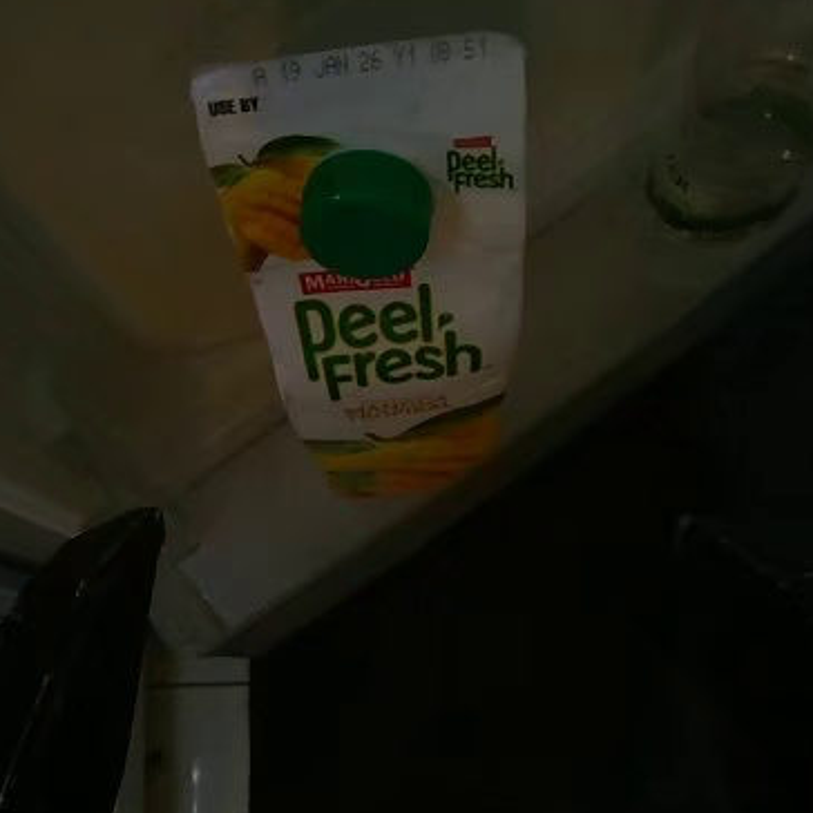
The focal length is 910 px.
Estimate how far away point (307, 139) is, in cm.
14.4
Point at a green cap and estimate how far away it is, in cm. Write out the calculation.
Pixel: (367, 206)
Edge pixels: (302, 214), (432, 214)
Apparent span = 432 − 302 = 130 px
Actual span ≈ 2.1 cm
Depth = focal length × actual span / apparent span = 910 × 2.1 / 130 = 14.7 cm
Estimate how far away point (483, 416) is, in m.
0.22
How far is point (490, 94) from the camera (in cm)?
13.8
